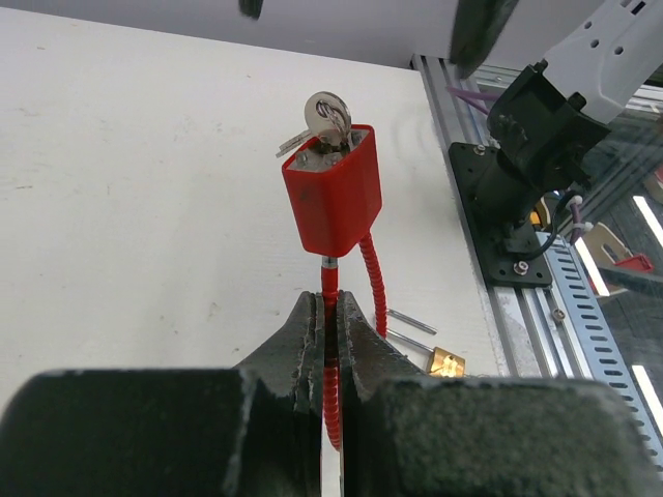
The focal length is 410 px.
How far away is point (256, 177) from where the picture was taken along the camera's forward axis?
410 millimetres

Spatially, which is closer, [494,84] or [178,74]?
[178,74]

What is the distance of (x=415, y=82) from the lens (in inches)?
22.27

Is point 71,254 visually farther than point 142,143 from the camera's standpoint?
No

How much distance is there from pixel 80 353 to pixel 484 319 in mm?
323

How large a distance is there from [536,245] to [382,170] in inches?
6.98

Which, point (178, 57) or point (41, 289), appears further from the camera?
point (178, 57)

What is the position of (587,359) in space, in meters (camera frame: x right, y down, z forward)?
(0.228, 0.095, 0.357)

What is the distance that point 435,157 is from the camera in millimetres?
479

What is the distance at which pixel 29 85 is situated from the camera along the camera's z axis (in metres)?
0.430

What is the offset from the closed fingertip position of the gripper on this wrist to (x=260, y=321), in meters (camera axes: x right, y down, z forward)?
(-0.057, 0.037, 0.173)

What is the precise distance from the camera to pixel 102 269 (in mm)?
324

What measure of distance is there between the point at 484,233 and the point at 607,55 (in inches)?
7.01

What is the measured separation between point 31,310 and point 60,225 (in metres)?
0.080

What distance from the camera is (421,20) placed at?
584 mm

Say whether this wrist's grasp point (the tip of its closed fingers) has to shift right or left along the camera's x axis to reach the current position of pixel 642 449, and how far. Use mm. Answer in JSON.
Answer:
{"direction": "right", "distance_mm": 24}

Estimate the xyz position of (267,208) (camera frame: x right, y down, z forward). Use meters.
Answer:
(-0.062, -0.042, 0.390)

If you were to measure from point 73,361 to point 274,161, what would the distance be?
0.257 meters

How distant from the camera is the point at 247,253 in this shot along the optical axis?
0.357 metres

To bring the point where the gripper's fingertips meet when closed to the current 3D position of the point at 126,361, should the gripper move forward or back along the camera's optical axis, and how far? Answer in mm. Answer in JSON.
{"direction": "forward", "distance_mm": 137}

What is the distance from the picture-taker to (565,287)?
1.315 feet

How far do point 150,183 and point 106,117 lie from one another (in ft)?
0.356

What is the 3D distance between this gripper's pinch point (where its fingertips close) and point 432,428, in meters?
0.110

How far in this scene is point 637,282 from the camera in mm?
424

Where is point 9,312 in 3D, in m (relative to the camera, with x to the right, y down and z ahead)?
(-0.234, 0.043, 0.292)

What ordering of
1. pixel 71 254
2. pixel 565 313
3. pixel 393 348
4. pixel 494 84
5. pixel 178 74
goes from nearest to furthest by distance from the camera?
pixel 393 348 → pixel 71 254 → pixel 565 313 → pixel 178 74 → pixel 494 84

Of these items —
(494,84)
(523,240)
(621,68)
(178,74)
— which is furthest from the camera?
(494,84)
